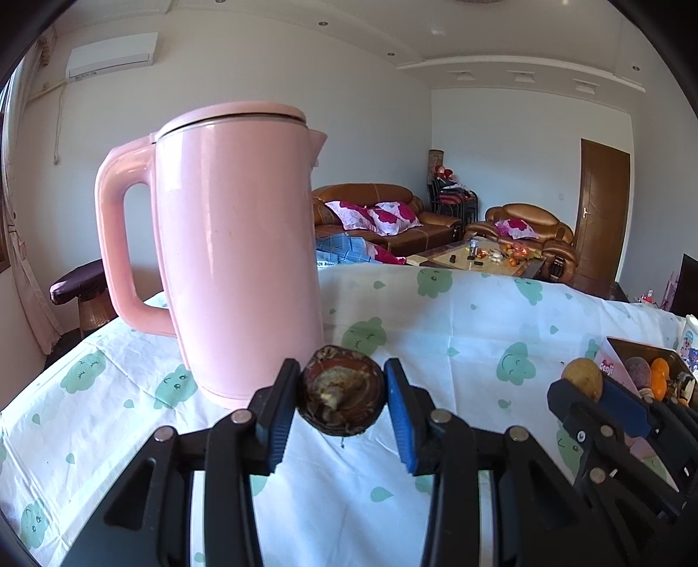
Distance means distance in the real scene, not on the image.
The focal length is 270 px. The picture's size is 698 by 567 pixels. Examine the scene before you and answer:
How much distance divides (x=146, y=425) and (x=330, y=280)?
264 millimetres

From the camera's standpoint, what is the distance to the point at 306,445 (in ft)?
0.572

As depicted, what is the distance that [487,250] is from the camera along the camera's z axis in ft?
6.019

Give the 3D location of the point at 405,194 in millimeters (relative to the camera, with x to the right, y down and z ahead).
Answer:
(858, -1398, 3346)

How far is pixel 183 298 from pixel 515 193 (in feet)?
14.713

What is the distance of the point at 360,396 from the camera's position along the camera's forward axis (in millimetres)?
101

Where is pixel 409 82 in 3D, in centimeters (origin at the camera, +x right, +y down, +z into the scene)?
(110.0, -346.9, 314.9)

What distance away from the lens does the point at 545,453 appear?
51mm

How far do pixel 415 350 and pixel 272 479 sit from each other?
0.637ft

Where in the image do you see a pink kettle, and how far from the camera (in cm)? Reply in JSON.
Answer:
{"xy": [235, 244], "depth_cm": 15.8}

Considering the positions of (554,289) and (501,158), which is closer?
(554,289)

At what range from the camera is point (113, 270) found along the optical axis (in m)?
0.160

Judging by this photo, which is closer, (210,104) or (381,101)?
(210,104)

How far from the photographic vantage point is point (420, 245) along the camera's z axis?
257.8 centimetres

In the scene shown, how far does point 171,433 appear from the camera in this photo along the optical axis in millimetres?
63

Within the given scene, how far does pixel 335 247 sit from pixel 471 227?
2487 mm

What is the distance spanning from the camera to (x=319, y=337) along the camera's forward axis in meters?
0.245

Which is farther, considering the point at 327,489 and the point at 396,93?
the point at 396,93
